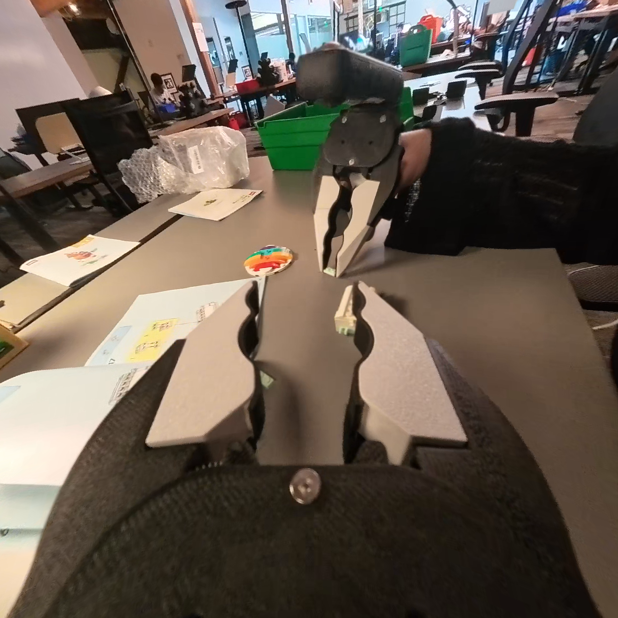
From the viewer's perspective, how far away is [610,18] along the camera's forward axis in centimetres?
298.4

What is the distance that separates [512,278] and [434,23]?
529.0 centimetres

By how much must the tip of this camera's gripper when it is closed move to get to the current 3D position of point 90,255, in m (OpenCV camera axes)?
(-0.385, -0.080, 0.304)

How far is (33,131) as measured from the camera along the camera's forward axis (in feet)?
5.87

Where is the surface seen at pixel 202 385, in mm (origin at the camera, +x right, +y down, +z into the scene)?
(-31, 22, 75)

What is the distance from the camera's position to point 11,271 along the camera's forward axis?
207.4 centimetres

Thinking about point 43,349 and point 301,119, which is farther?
point 301,119

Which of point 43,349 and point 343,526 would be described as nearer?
point 343,526

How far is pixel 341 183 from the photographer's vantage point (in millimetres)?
283

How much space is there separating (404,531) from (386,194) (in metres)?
0.25

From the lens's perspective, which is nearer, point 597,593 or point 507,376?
point 597,593

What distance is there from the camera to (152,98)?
353.1 cm

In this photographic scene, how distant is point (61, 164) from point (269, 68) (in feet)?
10.23

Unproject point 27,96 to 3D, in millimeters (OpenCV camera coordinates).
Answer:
(-5140, -3887, 4740)

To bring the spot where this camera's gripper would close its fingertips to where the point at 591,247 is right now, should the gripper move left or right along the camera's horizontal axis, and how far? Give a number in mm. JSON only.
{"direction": "right", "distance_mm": 298}

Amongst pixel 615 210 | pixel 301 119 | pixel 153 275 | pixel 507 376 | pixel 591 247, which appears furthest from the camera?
pixel 301 119

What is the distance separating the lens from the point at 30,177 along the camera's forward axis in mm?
1858

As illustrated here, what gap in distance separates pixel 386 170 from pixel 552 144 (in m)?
0.18

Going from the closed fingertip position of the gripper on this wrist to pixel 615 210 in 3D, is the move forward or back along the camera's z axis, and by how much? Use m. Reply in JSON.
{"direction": "forward", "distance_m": 0.101}

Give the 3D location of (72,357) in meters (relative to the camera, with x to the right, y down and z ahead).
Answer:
(-0.250, 0.051, 0.274)

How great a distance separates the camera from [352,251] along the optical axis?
0.898ft

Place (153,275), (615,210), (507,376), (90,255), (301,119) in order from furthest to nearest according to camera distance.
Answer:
(301,119) → (90,255) → (153,275) → (615,210) → (507,376)

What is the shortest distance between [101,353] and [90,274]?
0.689 feet

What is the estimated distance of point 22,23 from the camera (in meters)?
4.56

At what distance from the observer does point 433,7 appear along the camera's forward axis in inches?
157.94

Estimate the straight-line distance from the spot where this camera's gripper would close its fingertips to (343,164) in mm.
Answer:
172

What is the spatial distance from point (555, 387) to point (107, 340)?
1.301ft
